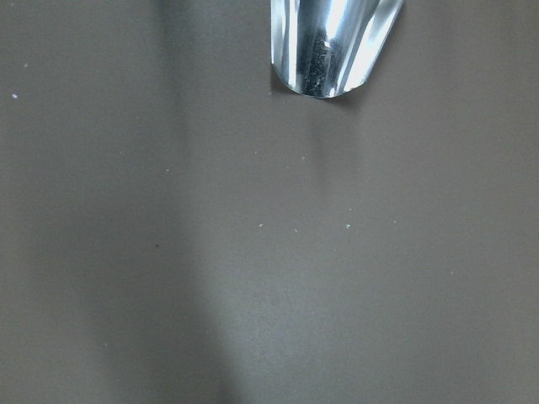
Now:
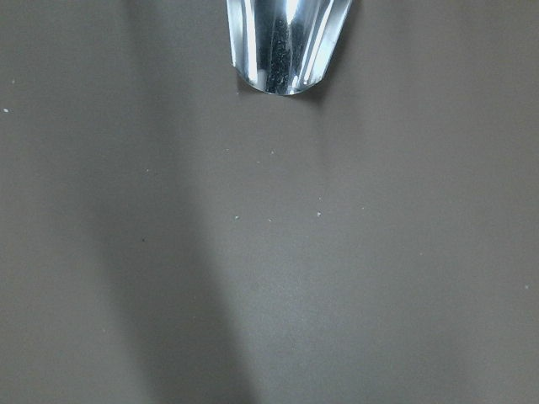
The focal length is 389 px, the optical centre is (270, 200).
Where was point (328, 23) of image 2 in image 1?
[372, 26]
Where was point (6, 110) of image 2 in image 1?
[15, 96]
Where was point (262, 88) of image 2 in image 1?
[299, 90]
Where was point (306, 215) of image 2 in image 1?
[335, 226]
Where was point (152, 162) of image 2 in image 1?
[174, 162]
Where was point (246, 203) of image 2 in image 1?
[272, 210]
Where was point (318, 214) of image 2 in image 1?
[347, 226]
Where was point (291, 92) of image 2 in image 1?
[329, 95]
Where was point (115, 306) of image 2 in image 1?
[122, 318]
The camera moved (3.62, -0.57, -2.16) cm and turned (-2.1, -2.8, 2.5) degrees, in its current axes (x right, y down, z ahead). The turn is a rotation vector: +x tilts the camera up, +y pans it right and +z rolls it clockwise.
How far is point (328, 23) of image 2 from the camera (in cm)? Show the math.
In image 1: (372, 26)
Lens distortion: small
Corrected for the turn = (372, 26) rotated by (2.1, 2.8, -2.5) degrees = (386, 1)
Parallax in x = 386 − 328 = 58 px
Pixels from centre = 386 − 270 = 116 px
Depth = (focal length × move right − pixels from centre × move ahead) / parallax = (389 × 3.62 − 116 × (-2.16)) / 58 = (1408.18 − (-250.56)) / 58 = 1658.74 / 58 = 28.6 cm
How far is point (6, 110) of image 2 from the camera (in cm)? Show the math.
In image 1: (15, 96)
Lens distortion: small
Corrected for the turn = (15, 96) rotated by (2.1, 2.8, -2.5) degrees = (35, 95)
Parallax in x = 35 − 6 = 29 px
Pixels from centre = 35 − 270 = -235 px
Depth = (focal length × move right − pixels from centre × move ahead) / parallax = (389 × 3.62 − (-235) × (-2.16)) / 29 = (1408.18 − 507.6) / 29 = 900.58 / 29 = 31.1 cm
